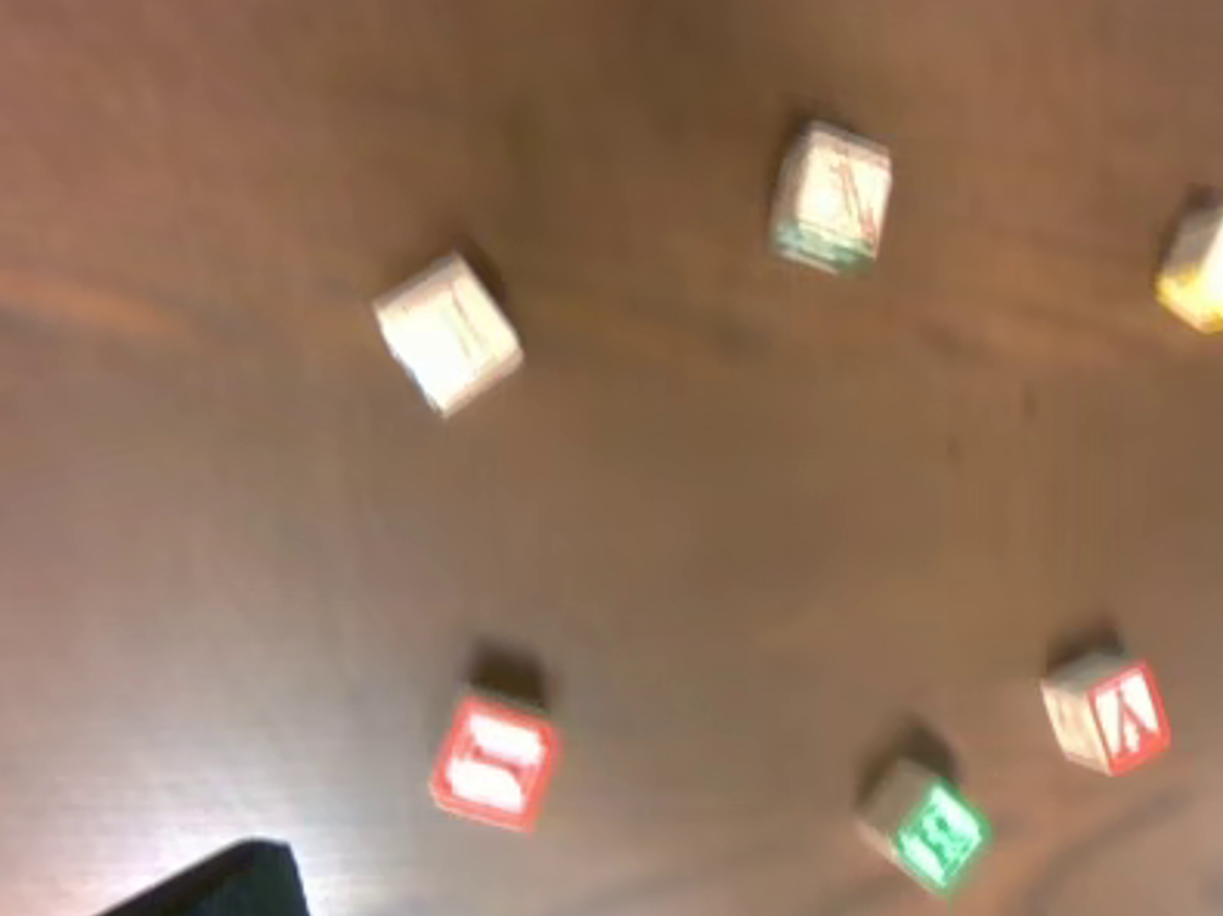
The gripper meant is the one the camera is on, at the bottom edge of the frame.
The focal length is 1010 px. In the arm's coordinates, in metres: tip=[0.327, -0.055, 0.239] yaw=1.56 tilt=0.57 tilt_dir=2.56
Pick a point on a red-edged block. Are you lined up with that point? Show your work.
Red-edged block: at (496, 756)
Going straight down, the gripper lands at: (501, 652)
Error right in the picture ≈ -0.004 m
Error up in the picture ≈ -0.028 m
Picture right, in the arm's axes = (cos(yaw), sin(yaw)) = (cos(1.56), sin(1.56)) = (0.011, 1.000)
Picture up, in the arm's axes = (-sin(yaw), cos(yaw)) = (-1.000, 0.011)
Move = error right * picture right + error up * picture up = -0.004 * (0.011, 1.000) + (-0.028) * (-1.000, 0.011) = (0.028, -0.004) m
Goal = tip + move = (0.327, -0.055) + (0.028, -0.004) = (0.355, -0.059) m
Length of the move = sqrt(0.028^2 + (-0.004)^2) = 0.028 m
Lined up (within 0.02 m)? 0.028 >= 0.02, so no
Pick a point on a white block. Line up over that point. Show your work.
White block: at (1215, 283)
Going straight down, the gripper lands at: (501, 652)
Error right in the picture ≈ 0.261 m
Error up in the picture ≈ 0.141 m
Picture right, in the arm's axes = (cos(yaw), sin(yaw)) = (cos(1.56), sin(1.56)) = (0.011, 1.000)
Picture up, in the arm's axes = (-sin(yaw), cos(yaw)) = (-1.000, 0.011)
Move = error right * picture right + error up * picture up = 0.261 * (0.011, 1.000) + 0.141 * (-1.000, 0.011) = (-0.138, 0.263) m
Goal = tip + move = (0.327, -0.055) + (-0.138, 0.263) = (0.189, 0.208) m
Length of the move = sqrt((-0.138)^2 + 0.263^2) = 0.297 m
Lined up before the move (within 0.02 m)? 0.297 >= 0.02, so no
